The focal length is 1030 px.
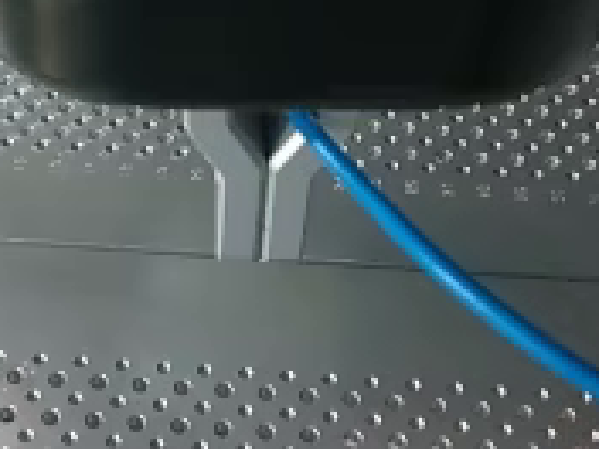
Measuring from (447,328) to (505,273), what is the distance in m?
0.049

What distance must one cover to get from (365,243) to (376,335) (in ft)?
0.187

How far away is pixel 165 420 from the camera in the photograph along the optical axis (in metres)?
0.478

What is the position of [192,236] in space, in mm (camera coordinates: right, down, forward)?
(-57, 6, 547)

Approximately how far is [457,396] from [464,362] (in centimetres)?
2.0

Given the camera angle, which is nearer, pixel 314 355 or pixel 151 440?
pixel 151 440

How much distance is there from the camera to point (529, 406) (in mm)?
507

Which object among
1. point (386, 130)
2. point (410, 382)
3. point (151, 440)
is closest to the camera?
point (151, 440)

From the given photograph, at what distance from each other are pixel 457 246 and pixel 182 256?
5.77 inches

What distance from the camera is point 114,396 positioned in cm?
48.4

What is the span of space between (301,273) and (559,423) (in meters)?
0.141

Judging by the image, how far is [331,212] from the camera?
0.567m

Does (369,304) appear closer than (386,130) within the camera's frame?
Yes

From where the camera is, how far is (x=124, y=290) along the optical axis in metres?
0.520

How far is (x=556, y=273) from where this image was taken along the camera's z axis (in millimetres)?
558

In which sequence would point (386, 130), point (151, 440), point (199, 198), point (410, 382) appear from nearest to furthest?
point (151, 440)
point (410, 382)
point (199, 198)
point (386, 130)

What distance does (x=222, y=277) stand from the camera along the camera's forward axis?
0.532 meters

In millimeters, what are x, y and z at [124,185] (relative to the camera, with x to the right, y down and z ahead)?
(-96, -21, 562)

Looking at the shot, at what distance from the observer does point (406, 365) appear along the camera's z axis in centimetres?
51.2

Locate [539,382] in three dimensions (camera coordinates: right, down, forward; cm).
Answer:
(11.4, 7.5, 51.5)

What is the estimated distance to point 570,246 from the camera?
22.44 inches

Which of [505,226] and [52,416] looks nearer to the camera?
[52,416]

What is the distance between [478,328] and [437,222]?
0.220ft
